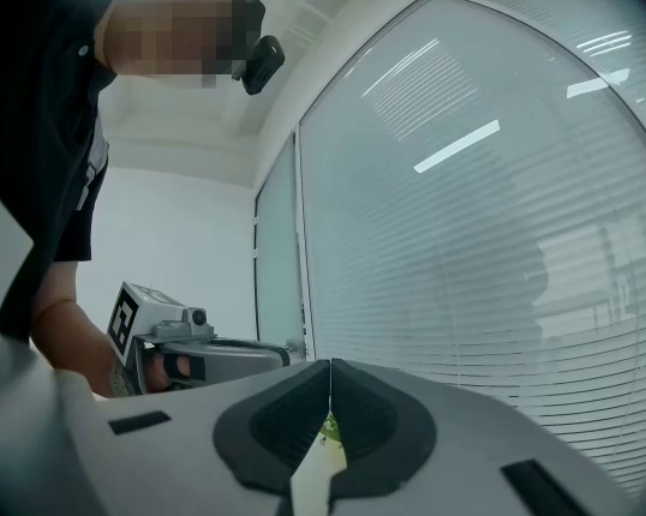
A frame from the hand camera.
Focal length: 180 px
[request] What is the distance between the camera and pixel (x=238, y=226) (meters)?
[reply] 1.67 m
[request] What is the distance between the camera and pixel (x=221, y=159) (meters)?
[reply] 1.87 m
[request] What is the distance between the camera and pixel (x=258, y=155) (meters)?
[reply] 1.96 m
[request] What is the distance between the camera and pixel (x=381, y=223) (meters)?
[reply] 0.52 m
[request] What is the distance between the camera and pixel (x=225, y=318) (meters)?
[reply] 1.38 m
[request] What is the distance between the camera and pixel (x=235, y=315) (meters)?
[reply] 1.44 m
